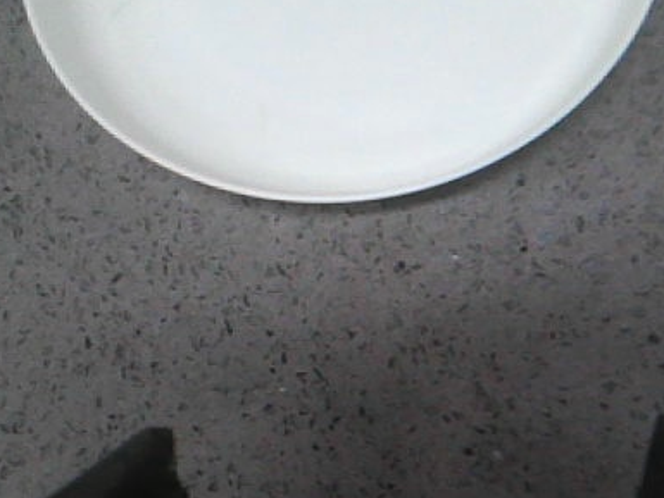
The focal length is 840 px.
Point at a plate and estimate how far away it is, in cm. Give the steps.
Position in the image: (311, 62)
Edge pixels: (50, 63), (614, 63)
Span in the image = 614 - 50 = 564 px
Actual span: about 15.3 cm
Depth = focal length * actual span / span in the image = 840 * 15.3 / 564 = 22.8 cm
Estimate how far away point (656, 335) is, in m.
0.217
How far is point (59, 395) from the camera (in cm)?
22.5
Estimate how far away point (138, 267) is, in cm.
23.5
